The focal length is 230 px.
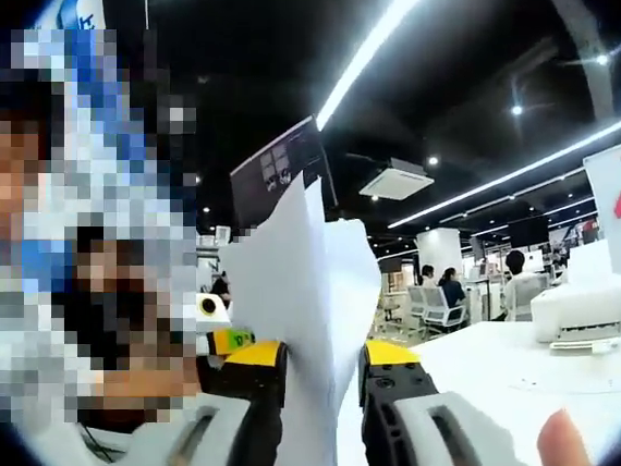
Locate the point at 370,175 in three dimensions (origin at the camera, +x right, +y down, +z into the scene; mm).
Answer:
(931, -893, 3394)

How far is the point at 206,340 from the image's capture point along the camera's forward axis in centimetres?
22.1

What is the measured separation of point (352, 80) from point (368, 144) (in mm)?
1416

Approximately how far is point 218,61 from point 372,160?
96.44 inches

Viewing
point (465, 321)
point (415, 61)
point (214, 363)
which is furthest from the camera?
point (465, 321)

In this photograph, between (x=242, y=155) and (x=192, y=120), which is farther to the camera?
(x=242, y=155)

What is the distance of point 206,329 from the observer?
0.252 metres

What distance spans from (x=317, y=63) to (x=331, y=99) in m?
0.433

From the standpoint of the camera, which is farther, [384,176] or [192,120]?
[384,176]

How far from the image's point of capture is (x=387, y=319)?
4.590m

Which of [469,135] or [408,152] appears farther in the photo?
[408,152]

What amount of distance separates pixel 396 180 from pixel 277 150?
2753 millimetres

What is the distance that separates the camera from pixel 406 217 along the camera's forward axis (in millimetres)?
5299

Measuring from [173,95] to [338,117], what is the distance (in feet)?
6.351

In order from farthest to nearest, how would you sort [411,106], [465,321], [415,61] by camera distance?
[465,321] → [411,106] → [415,61]

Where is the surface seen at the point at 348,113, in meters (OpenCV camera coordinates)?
(0.421, -1.388, 2.376)

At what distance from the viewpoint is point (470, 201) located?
4480 mm

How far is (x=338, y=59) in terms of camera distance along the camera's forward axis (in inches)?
66.20

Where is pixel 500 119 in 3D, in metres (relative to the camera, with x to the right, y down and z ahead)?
(2.465, -1.537, 1.939)

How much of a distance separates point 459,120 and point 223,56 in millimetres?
2775

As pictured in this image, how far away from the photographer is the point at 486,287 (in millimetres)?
2852

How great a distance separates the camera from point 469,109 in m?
1.980

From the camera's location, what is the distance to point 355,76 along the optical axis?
4.986 feet
